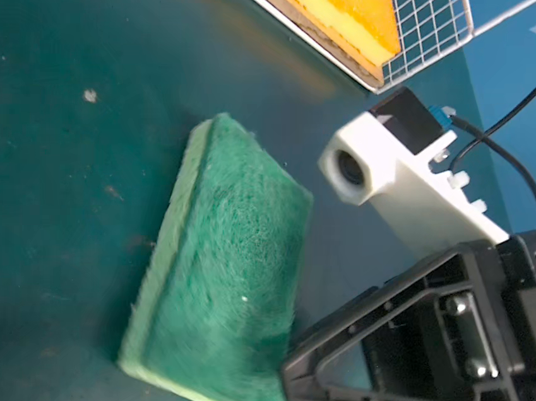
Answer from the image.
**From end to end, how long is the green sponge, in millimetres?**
About 108 mm.

